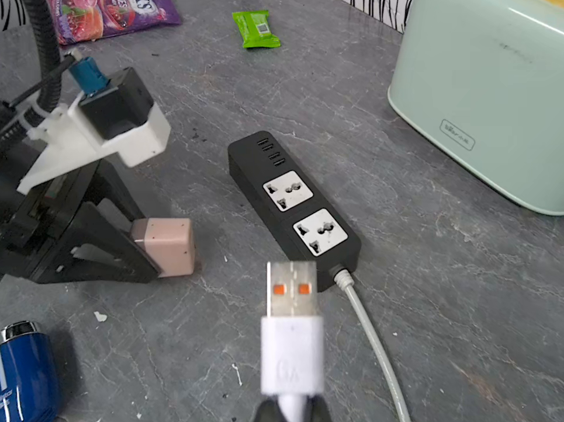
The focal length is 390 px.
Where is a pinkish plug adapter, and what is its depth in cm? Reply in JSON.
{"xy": [166, 246], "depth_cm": 29.5}
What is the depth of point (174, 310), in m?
0.31
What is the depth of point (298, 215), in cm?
33.4
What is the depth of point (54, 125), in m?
0.22
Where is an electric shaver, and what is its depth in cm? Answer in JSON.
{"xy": [4, 392], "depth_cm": 24.1}
